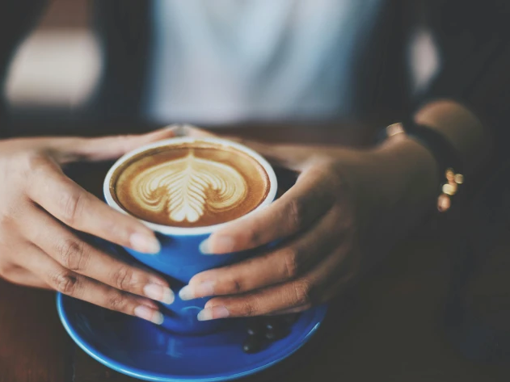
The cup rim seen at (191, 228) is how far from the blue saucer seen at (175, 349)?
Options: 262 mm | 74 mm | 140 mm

74 mm

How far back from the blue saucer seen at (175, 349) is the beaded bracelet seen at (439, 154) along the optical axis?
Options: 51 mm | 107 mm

107 mm

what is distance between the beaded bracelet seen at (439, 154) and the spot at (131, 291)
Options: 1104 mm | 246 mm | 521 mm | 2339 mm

246 mm

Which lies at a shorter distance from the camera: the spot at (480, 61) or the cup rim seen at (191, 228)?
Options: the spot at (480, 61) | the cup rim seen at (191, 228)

the cup rim seen at (191, 228)

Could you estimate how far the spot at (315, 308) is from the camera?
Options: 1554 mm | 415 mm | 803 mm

415 mm

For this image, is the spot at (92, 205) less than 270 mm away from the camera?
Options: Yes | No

No

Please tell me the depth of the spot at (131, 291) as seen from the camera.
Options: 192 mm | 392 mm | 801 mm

392 mm

